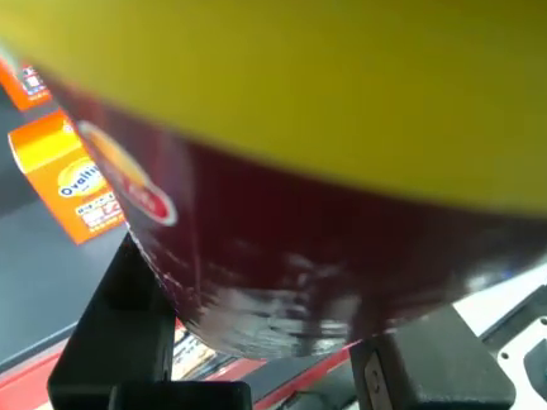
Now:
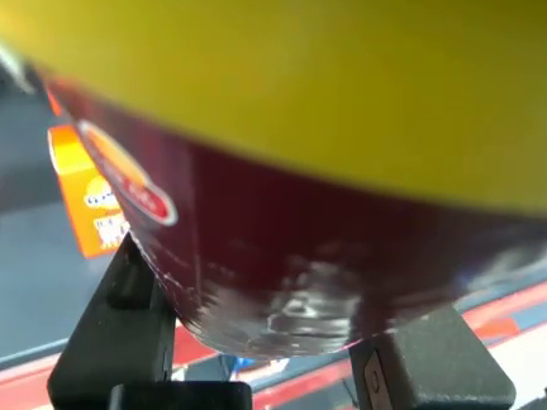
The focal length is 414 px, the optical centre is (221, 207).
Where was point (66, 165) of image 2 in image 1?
[31, 163]
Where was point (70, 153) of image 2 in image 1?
[34, 152]
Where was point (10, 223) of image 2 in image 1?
[1, 227]
